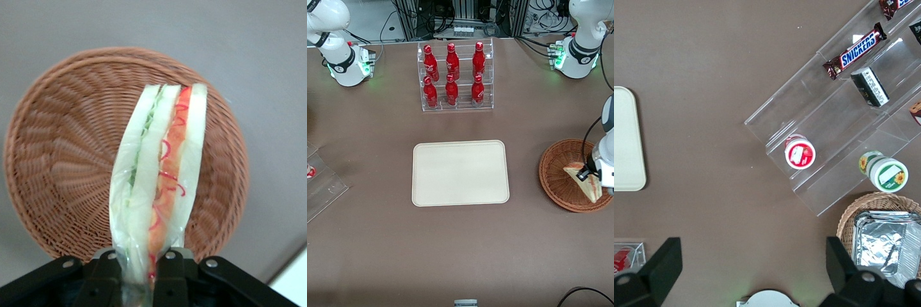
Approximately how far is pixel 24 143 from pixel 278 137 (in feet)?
1.055

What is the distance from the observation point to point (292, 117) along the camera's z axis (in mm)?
306

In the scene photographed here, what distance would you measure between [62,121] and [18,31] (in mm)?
129

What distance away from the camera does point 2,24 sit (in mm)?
335

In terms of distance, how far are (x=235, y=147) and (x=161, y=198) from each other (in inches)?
6.52

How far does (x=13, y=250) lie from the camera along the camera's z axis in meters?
0.402

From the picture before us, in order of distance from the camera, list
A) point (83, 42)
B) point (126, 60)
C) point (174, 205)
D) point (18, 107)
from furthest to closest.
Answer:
1. point (83, 42)
2. point (18, 107)
3. point (126, 60)
4. point (174, 205)

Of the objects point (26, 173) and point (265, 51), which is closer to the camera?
point (265, 51)

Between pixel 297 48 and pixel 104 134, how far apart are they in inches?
10.33

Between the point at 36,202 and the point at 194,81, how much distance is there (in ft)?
0.829

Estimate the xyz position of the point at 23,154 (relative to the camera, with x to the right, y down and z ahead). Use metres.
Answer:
(-0.162, 0.001, 0.317)

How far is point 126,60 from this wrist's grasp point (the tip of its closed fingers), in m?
0.185

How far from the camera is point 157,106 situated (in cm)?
15.4

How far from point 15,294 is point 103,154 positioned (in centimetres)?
24.9

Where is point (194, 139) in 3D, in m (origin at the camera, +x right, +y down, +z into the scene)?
(0.023, -0.008, 0.139)

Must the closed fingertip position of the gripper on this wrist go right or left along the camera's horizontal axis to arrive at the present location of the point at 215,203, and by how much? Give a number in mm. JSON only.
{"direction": "right", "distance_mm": 80}

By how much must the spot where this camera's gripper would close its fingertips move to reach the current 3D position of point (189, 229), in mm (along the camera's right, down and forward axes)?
(51, 48, 166)

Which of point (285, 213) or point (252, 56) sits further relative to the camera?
point (285, 213)

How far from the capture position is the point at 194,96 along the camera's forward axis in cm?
15.7

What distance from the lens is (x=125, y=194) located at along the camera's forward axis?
0.126 meters

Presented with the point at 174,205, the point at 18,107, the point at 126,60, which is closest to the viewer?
the point at 174,205

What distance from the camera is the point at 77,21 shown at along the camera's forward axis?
0.321 metres

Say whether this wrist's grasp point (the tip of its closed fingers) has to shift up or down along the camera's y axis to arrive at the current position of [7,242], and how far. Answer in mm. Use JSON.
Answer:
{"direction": "down", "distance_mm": 86}

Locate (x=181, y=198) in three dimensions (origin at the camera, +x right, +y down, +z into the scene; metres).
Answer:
(0.015, 0.023, 0.126)

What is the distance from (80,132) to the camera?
33.4 cm

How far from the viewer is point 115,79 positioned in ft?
0.990

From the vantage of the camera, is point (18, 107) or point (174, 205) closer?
point (174, 205)
